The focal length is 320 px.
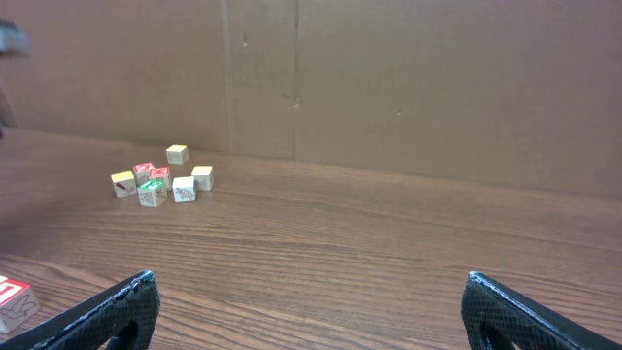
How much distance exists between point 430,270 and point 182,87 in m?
0.578

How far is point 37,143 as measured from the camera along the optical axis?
0.715 m

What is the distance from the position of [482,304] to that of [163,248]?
0.388 meters

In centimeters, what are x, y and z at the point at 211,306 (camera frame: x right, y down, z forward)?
(-9.7, 13.3, 31.4)

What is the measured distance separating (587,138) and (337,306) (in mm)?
511

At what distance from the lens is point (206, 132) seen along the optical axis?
0.686 m

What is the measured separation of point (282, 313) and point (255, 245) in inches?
4.46

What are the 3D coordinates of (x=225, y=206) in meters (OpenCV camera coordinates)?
(-0.127, 0.051, 0.486)

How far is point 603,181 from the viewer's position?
0.536 m

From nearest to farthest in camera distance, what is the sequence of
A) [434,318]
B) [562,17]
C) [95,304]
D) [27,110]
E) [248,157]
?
[95,304] → [434,318] → [562,17] → [248,157] → [27,110]

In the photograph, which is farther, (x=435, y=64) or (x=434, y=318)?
(x=435, y=64)

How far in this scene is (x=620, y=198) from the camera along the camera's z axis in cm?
54.2

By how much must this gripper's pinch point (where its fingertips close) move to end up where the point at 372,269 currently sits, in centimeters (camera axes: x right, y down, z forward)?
(7.6, 7.8, 27.4)

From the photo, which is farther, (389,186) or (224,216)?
(389,186)

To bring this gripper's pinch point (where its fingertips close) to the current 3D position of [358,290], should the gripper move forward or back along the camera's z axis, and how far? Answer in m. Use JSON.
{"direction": "forward", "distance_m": 0.245}

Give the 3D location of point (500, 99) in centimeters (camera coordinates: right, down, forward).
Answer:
(32.0, -12.3, 52.2)

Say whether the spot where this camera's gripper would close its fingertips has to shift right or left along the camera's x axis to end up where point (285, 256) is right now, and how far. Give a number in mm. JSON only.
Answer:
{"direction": "left", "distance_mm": 28}

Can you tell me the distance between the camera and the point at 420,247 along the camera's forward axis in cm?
41.0

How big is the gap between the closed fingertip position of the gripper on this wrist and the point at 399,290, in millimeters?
282

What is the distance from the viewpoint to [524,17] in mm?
469

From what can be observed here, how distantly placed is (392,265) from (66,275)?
1.213 ft

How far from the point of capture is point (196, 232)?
0.424m

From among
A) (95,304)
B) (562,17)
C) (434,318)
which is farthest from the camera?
(562,17)

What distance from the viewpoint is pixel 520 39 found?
0.481m

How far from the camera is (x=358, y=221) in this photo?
0.460 metres

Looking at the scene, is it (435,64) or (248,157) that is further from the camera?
(248,157)

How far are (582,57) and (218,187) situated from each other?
60.7 centimetres
